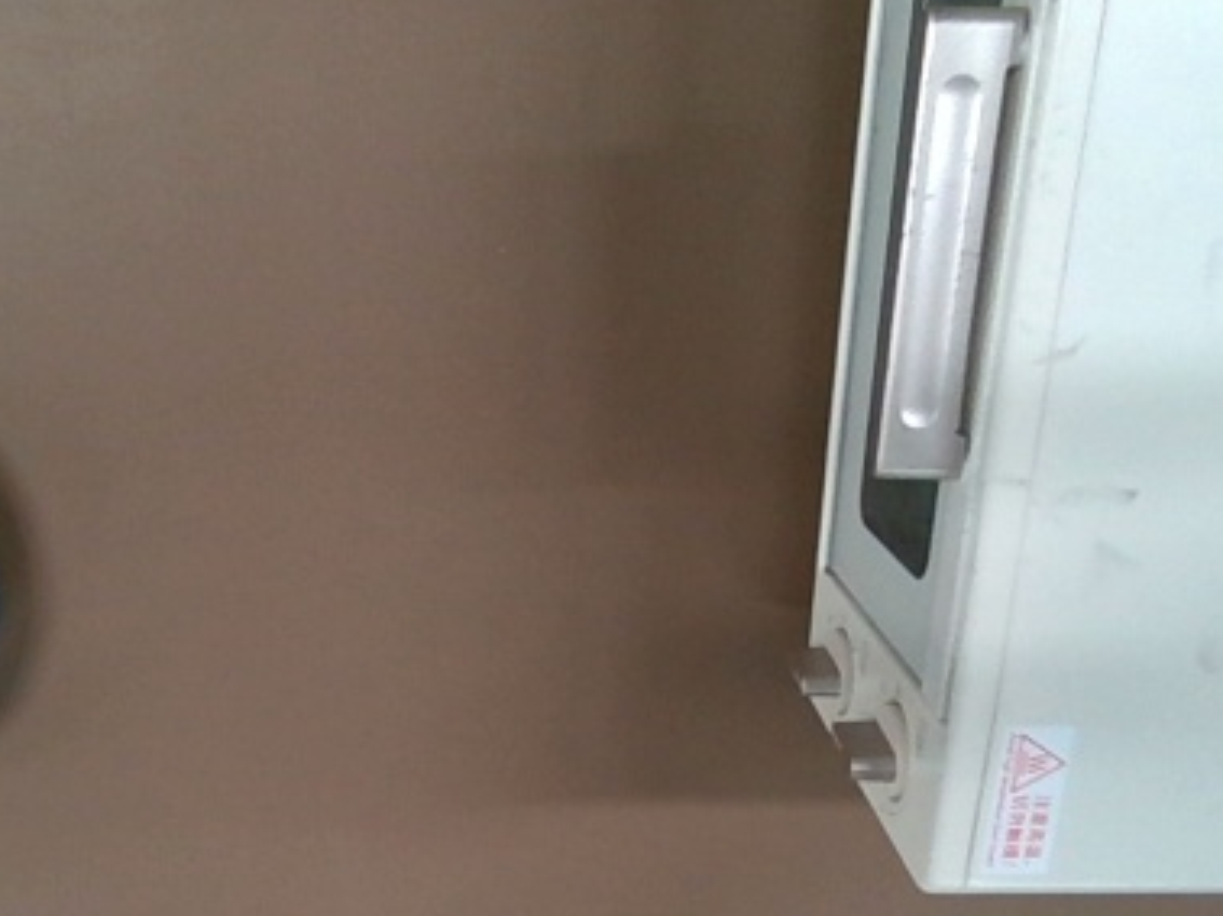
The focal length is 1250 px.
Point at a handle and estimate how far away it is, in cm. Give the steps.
Location: (969, 46)
Opposite edges: (909, 477), (975, 12)
Span in the image = √((975 - 909)² + (477 - 12)²) = 470 px
Physical span ≈ 13.1 cm
Distance = focal length × physical span / span in the image = 1250 × 13.1 / 470 = 34.8 cm
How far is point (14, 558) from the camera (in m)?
0.589
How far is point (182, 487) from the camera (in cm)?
57.9
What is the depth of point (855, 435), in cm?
51.5
